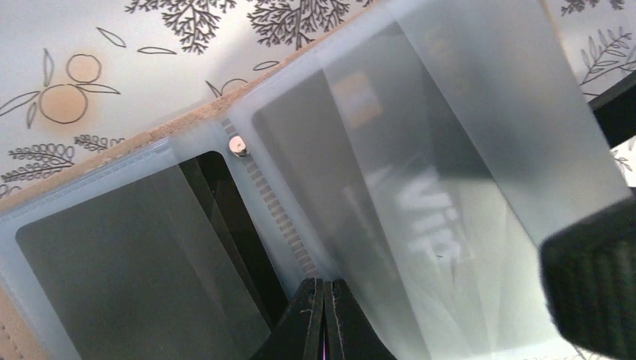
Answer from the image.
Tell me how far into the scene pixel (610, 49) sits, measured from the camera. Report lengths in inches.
around 4.7 inches

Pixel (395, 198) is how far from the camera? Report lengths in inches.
around 4.3 inches

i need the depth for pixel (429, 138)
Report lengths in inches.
around 4.3 inches

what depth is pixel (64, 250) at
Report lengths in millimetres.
around 92 millimetres

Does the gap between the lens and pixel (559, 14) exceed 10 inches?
no

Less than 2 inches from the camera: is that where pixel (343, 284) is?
no

